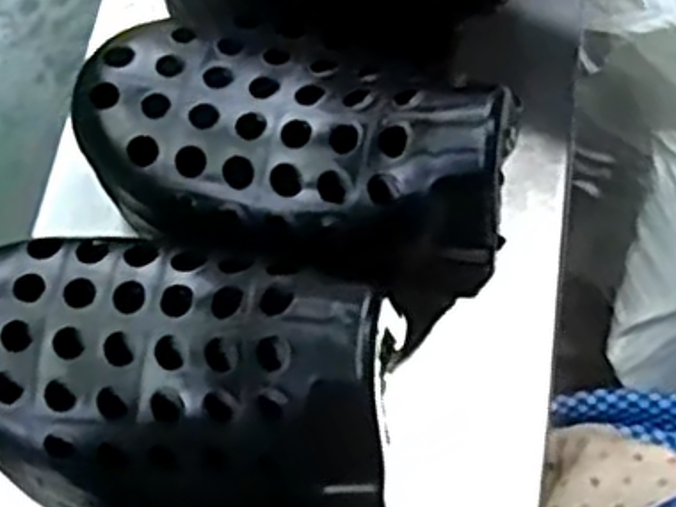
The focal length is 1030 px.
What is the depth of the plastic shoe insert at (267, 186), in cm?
33.8
